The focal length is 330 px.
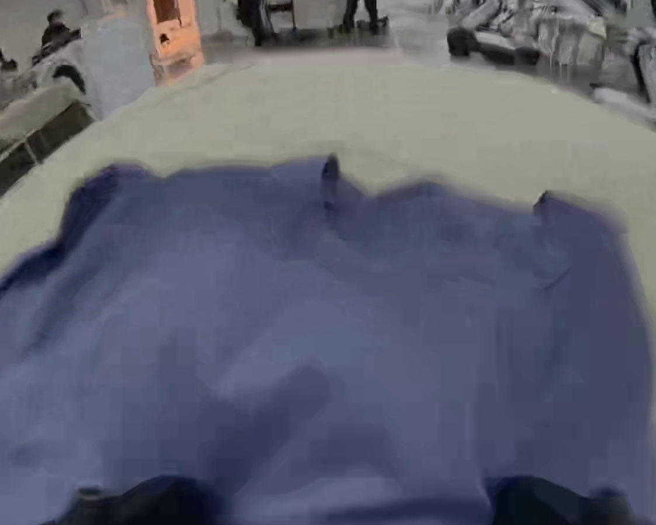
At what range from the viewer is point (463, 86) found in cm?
41.8

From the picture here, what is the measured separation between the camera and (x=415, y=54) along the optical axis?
3.119 m

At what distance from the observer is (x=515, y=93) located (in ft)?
1.370

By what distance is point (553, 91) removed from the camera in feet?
1.580

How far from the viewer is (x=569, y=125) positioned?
33.4 centimetres

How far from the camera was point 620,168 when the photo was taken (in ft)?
0.852

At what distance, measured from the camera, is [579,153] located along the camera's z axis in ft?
0.893

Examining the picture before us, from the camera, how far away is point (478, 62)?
2.791 meters
